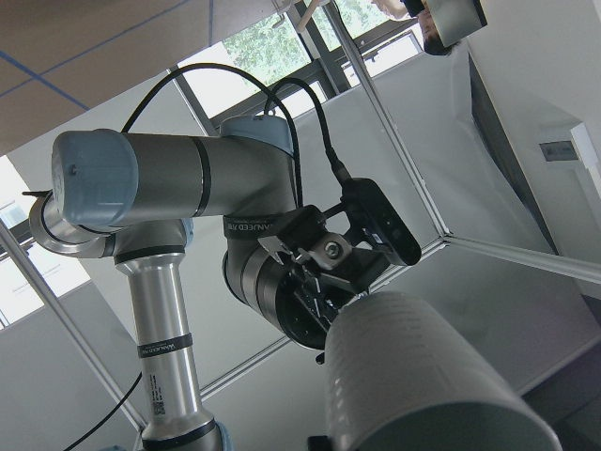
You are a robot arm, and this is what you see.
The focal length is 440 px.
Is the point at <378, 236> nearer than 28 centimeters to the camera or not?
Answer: No.
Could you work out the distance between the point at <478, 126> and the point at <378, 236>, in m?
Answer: Around 3.044 meters.
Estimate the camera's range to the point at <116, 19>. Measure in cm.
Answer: Around 81.6 centimeters.
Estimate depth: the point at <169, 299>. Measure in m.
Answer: Around 0.620 meters.
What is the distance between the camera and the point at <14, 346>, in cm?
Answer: Around 252.7 centimeters.
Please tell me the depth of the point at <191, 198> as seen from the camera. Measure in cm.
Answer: Around 38.0 centimeters.
